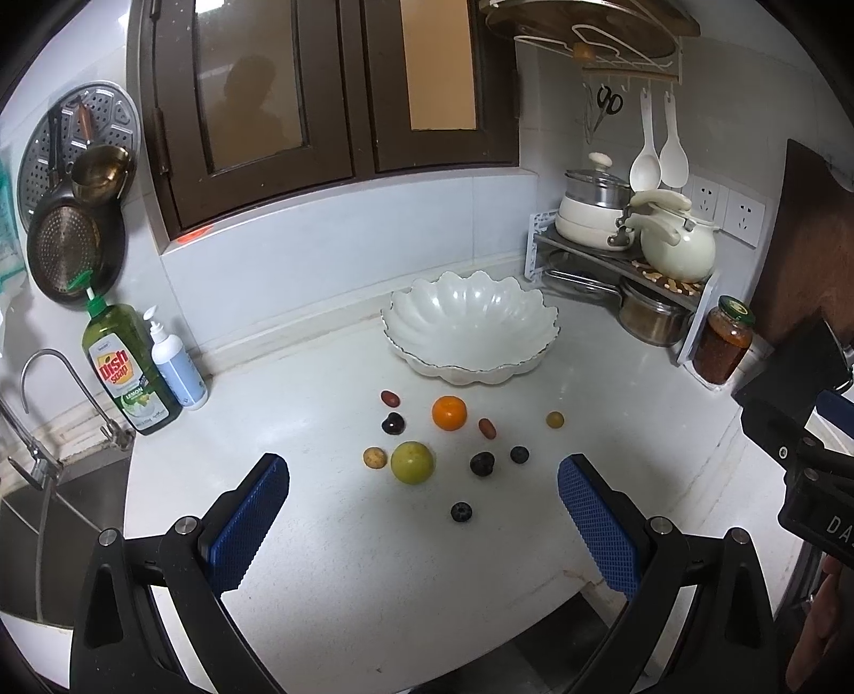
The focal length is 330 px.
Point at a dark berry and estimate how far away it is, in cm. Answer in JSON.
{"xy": [460, 511], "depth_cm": 31.7}
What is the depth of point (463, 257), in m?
0.678
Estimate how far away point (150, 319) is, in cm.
37.2
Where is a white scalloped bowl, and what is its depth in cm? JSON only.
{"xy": [521, 315], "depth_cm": 56.5}
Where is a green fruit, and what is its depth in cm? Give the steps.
Position in the image: (412, 462)
Edge pixels: (390, 463), (434, 463)
Apparent span = 434 - 390 = 44 px
Real span ≈ 4.8 cm
Distance = focal length · real span / apparent span = 330 · 4.8 / 44 = 36.0 cm
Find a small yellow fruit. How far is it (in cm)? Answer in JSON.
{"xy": [555, 419], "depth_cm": 39.5}
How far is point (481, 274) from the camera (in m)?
0.606
